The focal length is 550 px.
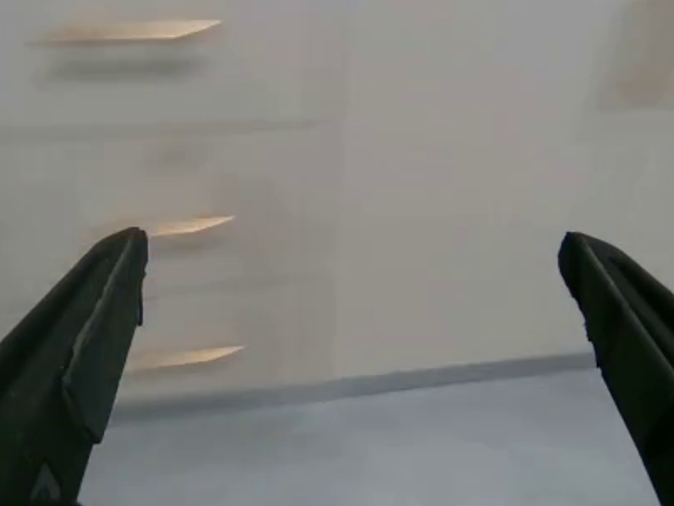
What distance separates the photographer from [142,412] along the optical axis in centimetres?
94.1

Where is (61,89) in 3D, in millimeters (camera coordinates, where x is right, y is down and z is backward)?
(-279, -165, -542)

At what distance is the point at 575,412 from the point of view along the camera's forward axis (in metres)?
1.002

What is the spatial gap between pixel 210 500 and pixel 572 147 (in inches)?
28.94

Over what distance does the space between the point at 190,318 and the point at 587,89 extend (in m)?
0.587

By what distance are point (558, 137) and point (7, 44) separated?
625 mm

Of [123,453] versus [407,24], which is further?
[123,453]

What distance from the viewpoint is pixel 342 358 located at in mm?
862

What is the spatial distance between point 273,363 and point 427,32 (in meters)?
0.517

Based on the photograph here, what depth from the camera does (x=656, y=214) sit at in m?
0.814

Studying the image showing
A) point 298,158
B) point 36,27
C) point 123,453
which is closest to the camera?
point 36,27

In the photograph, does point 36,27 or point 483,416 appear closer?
point 36,27

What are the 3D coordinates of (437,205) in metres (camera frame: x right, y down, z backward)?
(0.131, -0.061, -0.722)

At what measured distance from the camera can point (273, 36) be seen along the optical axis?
1.819ft

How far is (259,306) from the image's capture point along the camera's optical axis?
2.505ft

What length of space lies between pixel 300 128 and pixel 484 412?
644 millimetres

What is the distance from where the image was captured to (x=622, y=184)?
30.30 inches

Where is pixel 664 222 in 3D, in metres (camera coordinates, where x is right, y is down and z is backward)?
(0.488, -0.045, -0.829)

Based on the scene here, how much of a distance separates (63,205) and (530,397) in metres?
0.852

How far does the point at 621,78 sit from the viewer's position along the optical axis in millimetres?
663

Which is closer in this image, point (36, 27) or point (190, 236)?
point (36, 27)

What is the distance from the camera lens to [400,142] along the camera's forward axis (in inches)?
25.80

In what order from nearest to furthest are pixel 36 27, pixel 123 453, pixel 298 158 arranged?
pixel 36 27
pixel 298 158
pixel 123 453
